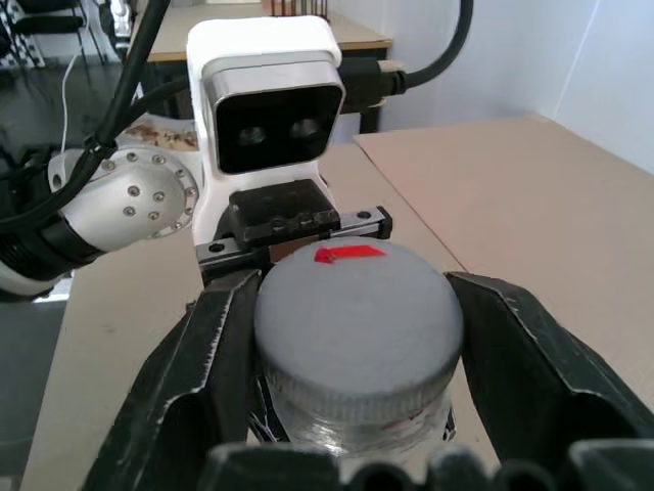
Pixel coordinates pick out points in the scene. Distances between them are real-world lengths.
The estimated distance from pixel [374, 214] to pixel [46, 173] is 171 mm.
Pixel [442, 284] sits 94 mm from the camera.
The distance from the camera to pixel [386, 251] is 104 mm.
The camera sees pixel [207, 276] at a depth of 139 mm.
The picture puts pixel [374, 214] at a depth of 169 mm.
